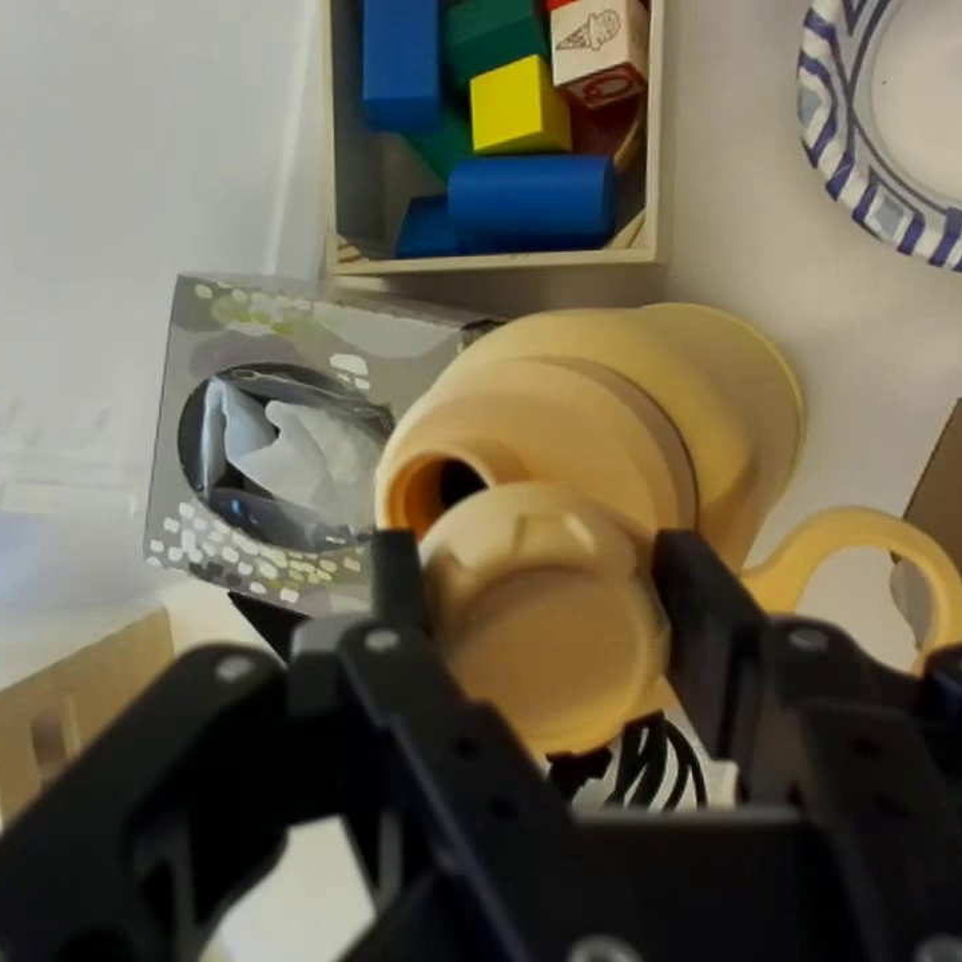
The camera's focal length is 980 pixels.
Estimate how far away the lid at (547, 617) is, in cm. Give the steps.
Real size: about 4.6 cm
Opposite edges: (527, 482), (567, 753)
Apparent size = sqrt((567 - 527)^2 + (753 - 482)^2) = 274 px
Depth = focal length * real size / apparent size = 980 * 4.6 / 274 = 16.5 cm
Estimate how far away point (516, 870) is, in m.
0.078
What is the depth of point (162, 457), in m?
0.380
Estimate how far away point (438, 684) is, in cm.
11.4
